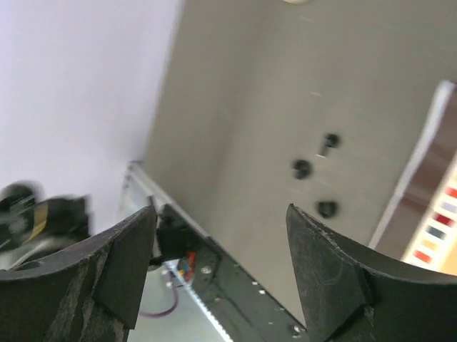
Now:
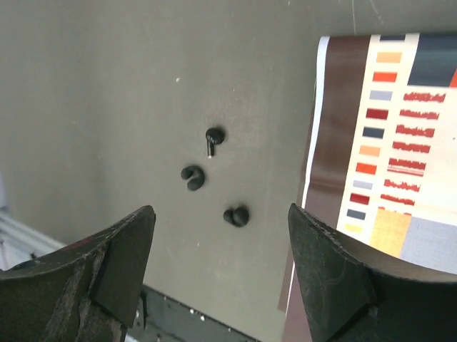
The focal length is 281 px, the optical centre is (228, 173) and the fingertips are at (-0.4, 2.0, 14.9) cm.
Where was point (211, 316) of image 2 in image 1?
[269, 292]
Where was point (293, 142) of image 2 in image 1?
[396, 160]
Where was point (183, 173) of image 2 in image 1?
[292, 164]
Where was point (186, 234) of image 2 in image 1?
[275, 214]
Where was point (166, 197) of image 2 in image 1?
[270, 179]
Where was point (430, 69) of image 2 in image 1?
out of view
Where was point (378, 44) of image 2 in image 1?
out of view
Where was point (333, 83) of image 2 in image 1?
[451, 119]
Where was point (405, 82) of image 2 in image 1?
out of view
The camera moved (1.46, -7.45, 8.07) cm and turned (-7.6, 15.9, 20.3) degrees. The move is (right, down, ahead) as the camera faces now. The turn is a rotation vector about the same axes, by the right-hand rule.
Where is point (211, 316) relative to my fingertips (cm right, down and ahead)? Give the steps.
Match in image 1: (269, 292)
Lens distortion: small
With the camera's turn undone = (269, 292) rotated by (7.6, -15.9, -20.3) degrees = (222, 242)
Shift in y = 242 − 316 = -74 px
Pixels from centre = 242 − 173 = 69 px
Depth = (focal length × move down − pixels from centre × move ahead) ÷ shift = (281 × (-7.45) − 69 × 8.07) ÷ (-74) = (-2093.45 − 556.83) ÷ (-74) = -2650.28 ÷ (-74) = 35.8 cm
Right of the camera ≈ -2.2 cm
Down from the camera ≈ 18.5 cm
Offset = (right, down, depth) − fingertips = (-2.2, 18.5, 35.8) − (-0.4, 2.0, 14.9) = (-1.8, 16.5, 20.9) cm
Between the fingers? no
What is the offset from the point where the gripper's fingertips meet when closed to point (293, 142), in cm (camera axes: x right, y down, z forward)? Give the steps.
Match in image 1: (396, 160)
Lens distortion: small
With the camera's turn undone = (396, 160) rotated by (7.6, -15.9, -20.3) degrees = (288, 86)
Shift in y = 86 − 142 = -56 px
Pixels from centre = 86 − 173 = -87 px
Depth = (focal length × move down − pixels from centre × move ahead) ÷ shift = (281 × (-7.45) − (-87) × 8.07) ÷ (-56) = (-2093.45 − (-702.09)) ÷ (-56) = -1391.36 ÷ (-56) = 24.8 cm
Right of the camera = (x − centre x) × depth ÷ focal length = (293 − 228) × 24.8 ÷ 281 = 5.7 cm
Down from the camera = (y − centre y) × depth ÷ focal length = (142 − 173) × 24.8 ÷ 281 = -2.7 cm
Offset = (right, down, depth) − fingertips = (5.7, -2.7, 24.8) − (-0.4, 2.0, 14.9) = (6.1, -4.7, 9.9) cm
Between the fingers? no
